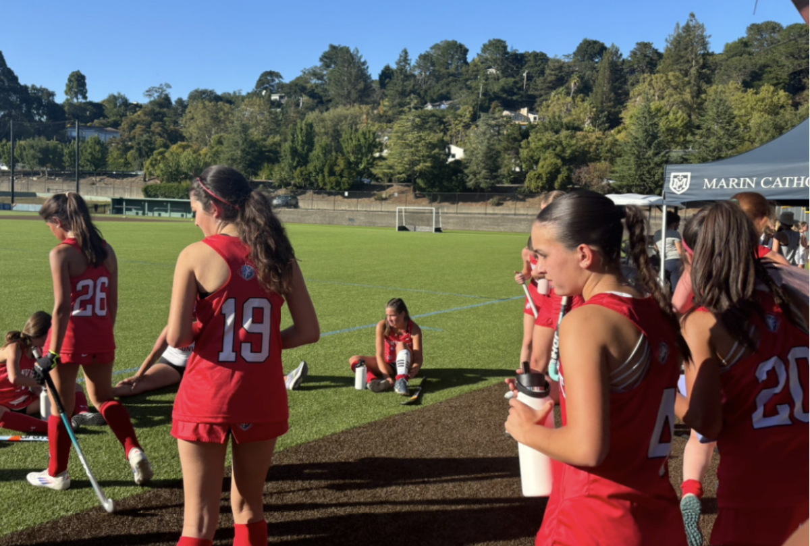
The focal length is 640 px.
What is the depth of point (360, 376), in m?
6.844
